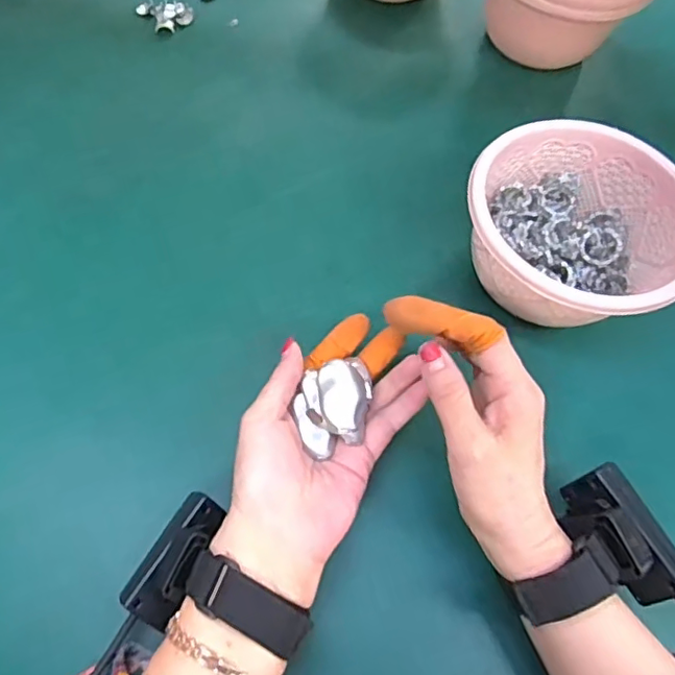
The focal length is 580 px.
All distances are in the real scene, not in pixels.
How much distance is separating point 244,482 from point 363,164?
0.957 feet

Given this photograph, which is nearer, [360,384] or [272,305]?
[360,384]

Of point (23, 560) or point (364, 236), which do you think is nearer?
point (23, 560)

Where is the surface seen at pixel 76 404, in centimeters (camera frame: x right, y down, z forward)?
(-18.3, 4.4, 39.5)

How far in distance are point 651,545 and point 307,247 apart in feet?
0.941

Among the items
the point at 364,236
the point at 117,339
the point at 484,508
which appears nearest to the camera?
the point at 484,508

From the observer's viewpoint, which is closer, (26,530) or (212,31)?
(26,530)

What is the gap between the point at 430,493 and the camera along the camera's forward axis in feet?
1.264

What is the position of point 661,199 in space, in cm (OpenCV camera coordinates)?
(22.5, -10.0, 42.6)

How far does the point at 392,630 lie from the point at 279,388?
15.8 cm

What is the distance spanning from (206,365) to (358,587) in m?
0.173

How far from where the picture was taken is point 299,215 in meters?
0.467

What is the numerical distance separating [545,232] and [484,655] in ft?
0.894

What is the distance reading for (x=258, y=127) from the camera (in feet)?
1.641

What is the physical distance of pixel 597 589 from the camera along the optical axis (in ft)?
1.039

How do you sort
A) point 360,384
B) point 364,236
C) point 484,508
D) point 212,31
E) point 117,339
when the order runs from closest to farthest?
1. point 484,508
2. point 360,384
3. point 117,339
4. point 364,236
5. point 212,31

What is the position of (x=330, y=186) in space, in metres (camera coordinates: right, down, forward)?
(-0.009, -0.128, 0.477)

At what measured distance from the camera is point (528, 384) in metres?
0.321

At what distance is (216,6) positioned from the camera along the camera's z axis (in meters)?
0.561

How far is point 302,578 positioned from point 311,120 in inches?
14.40

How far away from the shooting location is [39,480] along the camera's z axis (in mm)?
374

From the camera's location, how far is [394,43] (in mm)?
558

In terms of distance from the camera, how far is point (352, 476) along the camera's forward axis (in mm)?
350
